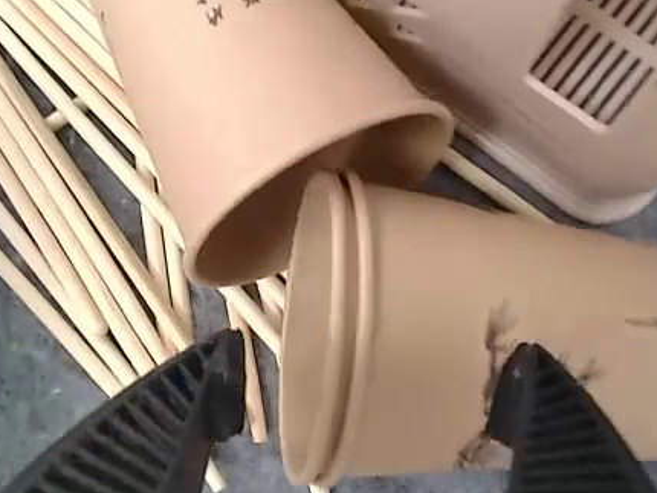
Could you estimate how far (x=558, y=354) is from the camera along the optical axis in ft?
0.46

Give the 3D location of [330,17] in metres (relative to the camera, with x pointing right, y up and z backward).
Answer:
(0.001, 0.053, -0.159)

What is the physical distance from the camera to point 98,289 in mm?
211

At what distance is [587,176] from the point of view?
0.19 metres

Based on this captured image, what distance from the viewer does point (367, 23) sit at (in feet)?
0.66

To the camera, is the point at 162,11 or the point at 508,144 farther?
the point at 508,144

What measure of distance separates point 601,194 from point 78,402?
168 millimetres

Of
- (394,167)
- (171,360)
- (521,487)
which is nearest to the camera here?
(521,487)

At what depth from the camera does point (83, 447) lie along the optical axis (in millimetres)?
95

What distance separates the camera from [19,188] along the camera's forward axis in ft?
0.71

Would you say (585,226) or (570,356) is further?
(585,226)

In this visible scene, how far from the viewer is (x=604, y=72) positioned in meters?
0.18

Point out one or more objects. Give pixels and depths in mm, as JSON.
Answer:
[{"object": "branch-print paper cup", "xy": [512, 310], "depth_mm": 140}]

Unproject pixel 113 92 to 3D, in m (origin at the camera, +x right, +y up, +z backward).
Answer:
(-0.070, 0.050, -0.222)

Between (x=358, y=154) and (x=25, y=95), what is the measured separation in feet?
0.37

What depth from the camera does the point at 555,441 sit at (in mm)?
102

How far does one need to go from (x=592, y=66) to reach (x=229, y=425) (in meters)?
0.13

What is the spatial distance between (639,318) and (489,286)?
0.03 meters
